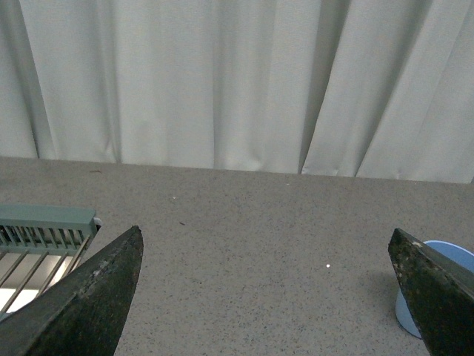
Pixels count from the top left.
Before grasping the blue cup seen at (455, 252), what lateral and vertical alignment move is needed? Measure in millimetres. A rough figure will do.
253 mm right and 182 mm down in the gripper frame.
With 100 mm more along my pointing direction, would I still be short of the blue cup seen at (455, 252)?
yep
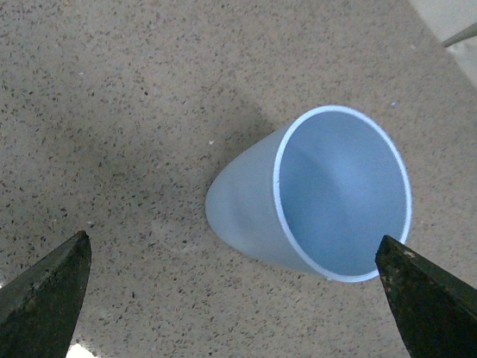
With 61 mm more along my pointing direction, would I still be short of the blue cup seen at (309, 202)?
yep
